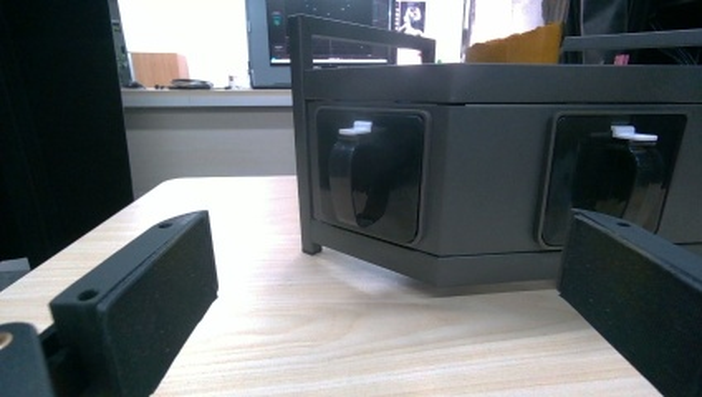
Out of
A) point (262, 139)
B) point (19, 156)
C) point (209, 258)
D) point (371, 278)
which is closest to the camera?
point (209, 258)

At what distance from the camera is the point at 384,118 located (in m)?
0.244

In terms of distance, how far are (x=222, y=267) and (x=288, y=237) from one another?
0.081 metres

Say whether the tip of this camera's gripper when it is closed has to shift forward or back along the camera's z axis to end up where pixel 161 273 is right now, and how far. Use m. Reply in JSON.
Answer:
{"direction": "back", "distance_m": 0.040}

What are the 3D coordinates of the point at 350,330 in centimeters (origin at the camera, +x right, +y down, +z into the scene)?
(0.0, 8.2, 22.6)

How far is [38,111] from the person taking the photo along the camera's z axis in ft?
3.677

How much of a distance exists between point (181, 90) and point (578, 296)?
1627 millimetres

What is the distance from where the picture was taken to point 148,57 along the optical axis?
3312 millimetres

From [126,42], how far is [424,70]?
14.185 feet

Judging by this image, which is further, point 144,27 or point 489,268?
point 144,27

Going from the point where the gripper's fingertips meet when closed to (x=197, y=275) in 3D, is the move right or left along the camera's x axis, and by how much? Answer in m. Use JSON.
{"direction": "left", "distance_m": 0.047}

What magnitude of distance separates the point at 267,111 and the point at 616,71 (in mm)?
1455

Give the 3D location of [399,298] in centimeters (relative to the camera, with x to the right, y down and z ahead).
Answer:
(3.6, 7.2, 26.2)

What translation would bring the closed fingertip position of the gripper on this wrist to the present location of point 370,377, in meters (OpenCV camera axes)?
(0.000, 0.086, 0.073)

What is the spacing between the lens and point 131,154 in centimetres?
150.2

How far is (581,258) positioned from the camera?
8.9 centimetres

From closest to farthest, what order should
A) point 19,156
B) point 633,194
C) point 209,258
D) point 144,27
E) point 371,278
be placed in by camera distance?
point 209,258
point 633,194
point 371,278
point 19,156
point 144,27

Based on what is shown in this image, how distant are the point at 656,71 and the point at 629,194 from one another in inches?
3.21

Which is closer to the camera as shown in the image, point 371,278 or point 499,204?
point 499,204

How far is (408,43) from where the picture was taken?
0.374m

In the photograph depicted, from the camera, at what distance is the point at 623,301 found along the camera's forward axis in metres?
0.077

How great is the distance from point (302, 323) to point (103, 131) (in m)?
1.307

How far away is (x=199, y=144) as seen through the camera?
5.055ft

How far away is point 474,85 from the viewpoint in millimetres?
213

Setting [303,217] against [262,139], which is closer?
[303,217]

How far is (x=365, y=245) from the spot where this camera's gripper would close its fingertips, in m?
0.168

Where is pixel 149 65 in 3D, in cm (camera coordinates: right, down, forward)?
(-186.3, -124.4, 331.0)
